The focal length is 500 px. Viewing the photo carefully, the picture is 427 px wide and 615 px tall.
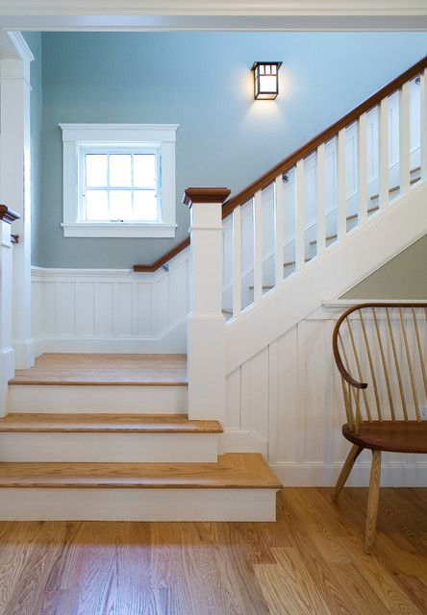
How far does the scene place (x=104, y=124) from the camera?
3.81m

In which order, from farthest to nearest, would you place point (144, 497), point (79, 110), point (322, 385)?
point (79, 110), point (322, 385), point (144, 497)

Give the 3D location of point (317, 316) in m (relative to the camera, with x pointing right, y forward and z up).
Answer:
(0.54, 2.59, -0.05)

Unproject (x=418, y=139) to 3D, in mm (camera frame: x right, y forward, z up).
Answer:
(1488, 3652, 1216)

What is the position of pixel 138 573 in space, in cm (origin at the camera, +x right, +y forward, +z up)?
(-27, 178, -94)

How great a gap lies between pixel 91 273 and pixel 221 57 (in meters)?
1.93

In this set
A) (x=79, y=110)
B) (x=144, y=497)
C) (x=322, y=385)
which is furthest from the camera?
(x=79, y=110)

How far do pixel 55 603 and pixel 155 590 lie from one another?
0.32m

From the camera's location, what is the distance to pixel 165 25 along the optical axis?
99.6 inches

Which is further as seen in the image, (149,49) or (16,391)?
(149,49)

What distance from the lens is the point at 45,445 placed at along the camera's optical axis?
2363 millimetres

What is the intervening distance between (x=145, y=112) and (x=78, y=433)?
100 inches

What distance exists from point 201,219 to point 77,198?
1785 millimetres

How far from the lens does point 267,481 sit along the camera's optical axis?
217cm

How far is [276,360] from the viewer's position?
2.58m

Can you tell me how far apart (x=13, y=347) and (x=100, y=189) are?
5.08 ft

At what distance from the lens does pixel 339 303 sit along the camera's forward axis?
257 cm

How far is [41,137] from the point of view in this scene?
3799 millimetres

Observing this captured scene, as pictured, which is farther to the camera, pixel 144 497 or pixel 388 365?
pixel 388 365

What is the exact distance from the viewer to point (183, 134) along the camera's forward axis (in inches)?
152

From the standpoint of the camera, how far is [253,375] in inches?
101

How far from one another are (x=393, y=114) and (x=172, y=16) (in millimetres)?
2038

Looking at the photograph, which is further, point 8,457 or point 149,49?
point 149,49
